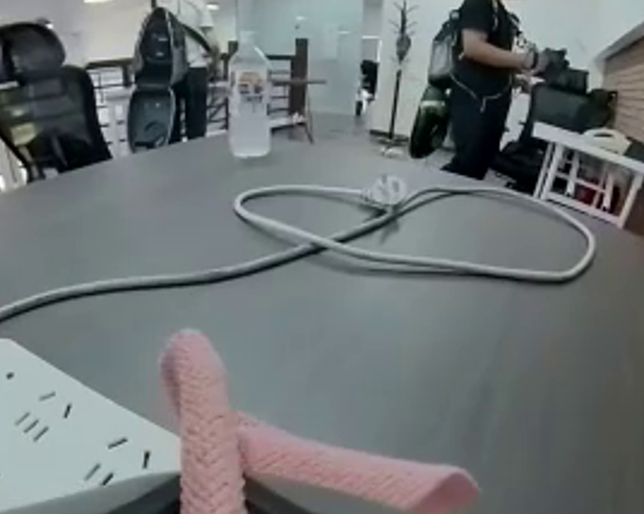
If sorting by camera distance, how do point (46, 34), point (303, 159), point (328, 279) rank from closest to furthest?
point (328, 279)
point (303, 159)
point (46, 34)

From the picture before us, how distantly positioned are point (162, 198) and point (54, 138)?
3.384 feet

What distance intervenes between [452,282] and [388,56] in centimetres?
539.4

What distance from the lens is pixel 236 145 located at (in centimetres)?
59.4

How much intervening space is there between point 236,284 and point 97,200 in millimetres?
265

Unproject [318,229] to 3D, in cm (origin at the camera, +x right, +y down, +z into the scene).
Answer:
(-0.3, -2.7, 36.3)

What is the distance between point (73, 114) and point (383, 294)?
1206 mm

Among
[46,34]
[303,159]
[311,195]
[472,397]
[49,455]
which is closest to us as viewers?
[49,455]

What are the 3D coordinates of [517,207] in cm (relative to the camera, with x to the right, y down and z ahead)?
(27.5, -7.0, 50.7)

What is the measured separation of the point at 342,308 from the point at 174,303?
0.12 m

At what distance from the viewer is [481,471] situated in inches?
6.02

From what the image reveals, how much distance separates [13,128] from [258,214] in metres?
1.23

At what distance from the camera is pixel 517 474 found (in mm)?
153

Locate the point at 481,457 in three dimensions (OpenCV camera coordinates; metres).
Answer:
(0.081, 0.092, 0.160)

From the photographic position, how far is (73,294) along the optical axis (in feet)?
0.71

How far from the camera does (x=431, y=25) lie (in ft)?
14.46

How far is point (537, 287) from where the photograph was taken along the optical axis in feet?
1.04

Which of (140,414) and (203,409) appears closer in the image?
(203,409)

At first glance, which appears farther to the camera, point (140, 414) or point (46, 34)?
point (46, 34)

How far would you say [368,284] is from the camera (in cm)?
28.3

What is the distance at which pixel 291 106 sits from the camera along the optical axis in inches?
192.71

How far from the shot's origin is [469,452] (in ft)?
0.53

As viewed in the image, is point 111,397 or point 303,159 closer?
point 111,397
